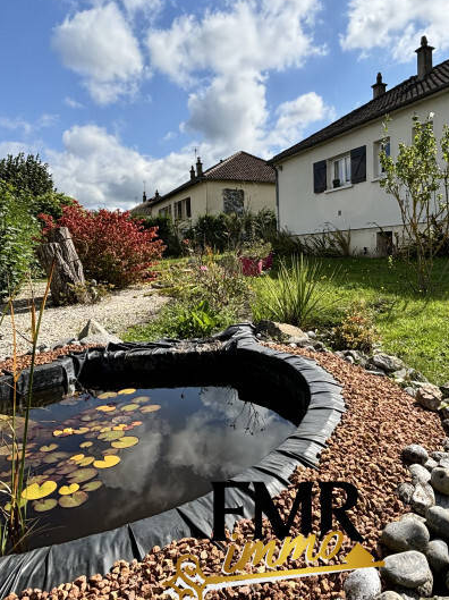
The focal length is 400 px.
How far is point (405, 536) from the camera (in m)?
1.265
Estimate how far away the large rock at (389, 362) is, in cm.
294.3
